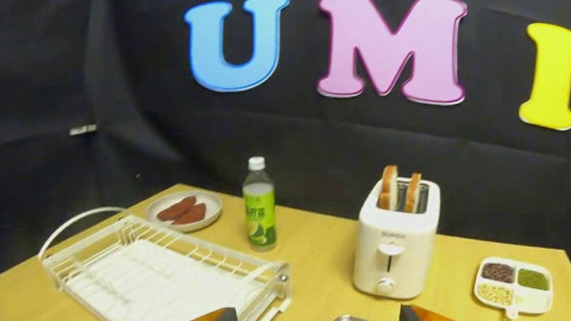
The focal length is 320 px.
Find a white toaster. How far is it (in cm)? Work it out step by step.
Location: (398, 233)
Edges: (359, 230), (433, 243)
Apparent span = sqrt((433 - 359)^2 + (243 - 230)^2) = 75 px
Actual span: about 11.2 cm
Distance = focal length * actual span / apparent span = 320 * 11.2 / 75 = 47.8 cm
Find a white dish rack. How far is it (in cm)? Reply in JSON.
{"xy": [151, 277], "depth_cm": 50.8}
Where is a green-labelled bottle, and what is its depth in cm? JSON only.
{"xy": [257, 188], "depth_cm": 59.4}
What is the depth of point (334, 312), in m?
0.47
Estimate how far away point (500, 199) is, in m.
0.71
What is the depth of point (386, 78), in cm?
68.3
